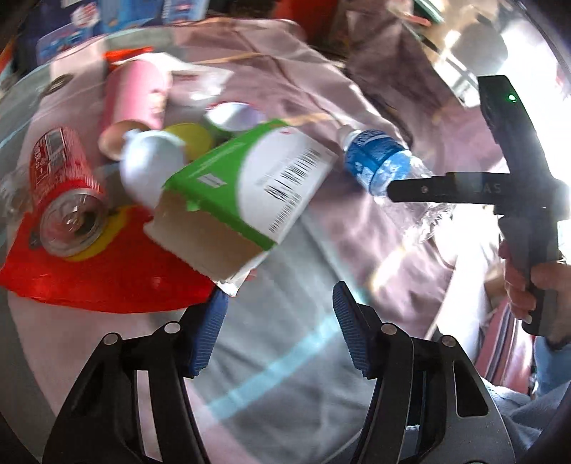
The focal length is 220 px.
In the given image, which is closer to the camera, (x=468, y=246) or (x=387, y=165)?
(x=387, y=165)

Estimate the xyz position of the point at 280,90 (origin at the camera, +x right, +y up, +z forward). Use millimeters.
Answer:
(2, 216, 285)

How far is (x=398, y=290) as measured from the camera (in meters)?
0.191

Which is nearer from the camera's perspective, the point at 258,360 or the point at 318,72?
the point at 258,360

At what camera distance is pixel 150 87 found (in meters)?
0.134

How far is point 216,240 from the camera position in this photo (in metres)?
0.106

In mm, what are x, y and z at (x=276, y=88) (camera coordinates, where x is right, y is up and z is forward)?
(-5, 221, 286)

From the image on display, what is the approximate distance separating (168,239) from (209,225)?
26 mm

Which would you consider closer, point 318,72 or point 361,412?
point 361,412

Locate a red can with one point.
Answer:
(64,192)

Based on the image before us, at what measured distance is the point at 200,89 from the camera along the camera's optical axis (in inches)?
7.38

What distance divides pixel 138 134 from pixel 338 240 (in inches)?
7.38

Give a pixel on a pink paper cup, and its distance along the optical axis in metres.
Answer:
(132, 103), 0.120 metres

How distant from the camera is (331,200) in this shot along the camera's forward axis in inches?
8.36

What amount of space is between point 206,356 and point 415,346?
8.0 cm

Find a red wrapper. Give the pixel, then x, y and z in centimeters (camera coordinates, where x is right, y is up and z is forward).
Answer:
(107, 278), at (-10.9, -2.9, 10.6)

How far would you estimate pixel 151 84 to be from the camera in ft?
0.445

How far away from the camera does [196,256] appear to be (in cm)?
10.7

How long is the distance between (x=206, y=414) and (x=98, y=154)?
23.4 centimetres

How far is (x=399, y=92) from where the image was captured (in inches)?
20.69
